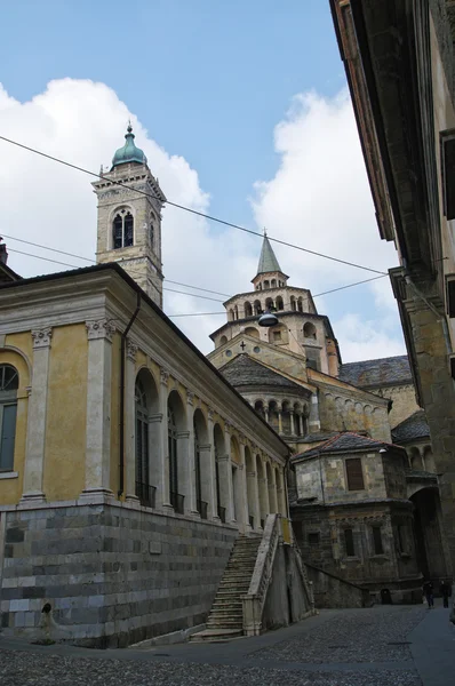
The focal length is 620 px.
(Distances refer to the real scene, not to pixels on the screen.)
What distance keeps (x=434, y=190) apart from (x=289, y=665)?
8109 millimetres

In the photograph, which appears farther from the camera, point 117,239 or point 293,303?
point 117,239

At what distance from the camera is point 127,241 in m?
79.1

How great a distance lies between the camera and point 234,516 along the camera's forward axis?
24719 millimetres

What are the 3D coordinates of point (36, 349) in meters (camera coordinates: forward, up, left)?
(14.94, -0.15, 4.59)

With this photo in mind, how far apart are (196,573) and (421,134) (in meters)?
14.3

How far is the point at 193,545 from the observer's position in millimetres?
18594

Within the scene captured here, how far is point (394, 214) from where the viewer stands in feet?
36.5

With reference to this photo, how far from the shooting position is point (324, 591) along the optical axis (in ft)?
101

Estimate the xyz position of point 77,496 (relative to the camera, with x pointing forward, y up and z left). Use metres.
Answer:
(13.41, -3.31, 3.24)

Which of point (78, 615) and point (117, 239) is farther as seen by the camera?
point (117, 239)

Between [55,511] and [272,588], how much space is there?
31.9 ft

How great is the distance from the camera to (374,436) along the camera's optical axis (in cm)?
4584

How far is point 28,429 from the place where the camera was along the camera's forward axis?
14.3 m

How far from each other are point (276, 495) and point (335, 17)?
23.7m

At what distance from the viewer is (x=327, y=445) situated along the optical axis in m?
37.1

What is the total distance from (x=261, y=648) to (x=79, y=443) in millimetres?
6034

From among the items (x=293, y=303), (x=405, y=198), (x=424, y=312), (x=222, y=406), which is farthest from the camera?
(x=293, y=303)

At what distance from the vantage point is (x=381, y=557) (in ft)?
110

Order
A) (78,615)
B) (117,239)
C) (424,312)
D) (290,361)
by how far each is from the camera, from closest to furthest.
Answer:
1. (78,615)
2. (424,312)
3. (290,361)
4. (117,239)

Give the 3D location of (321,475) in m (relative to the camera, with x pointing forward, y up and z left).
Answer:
(36.62, -7.77, -5.55)

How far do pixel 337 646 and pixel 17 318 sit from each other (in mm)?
10707

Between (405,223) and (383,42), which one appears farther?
(405,223)
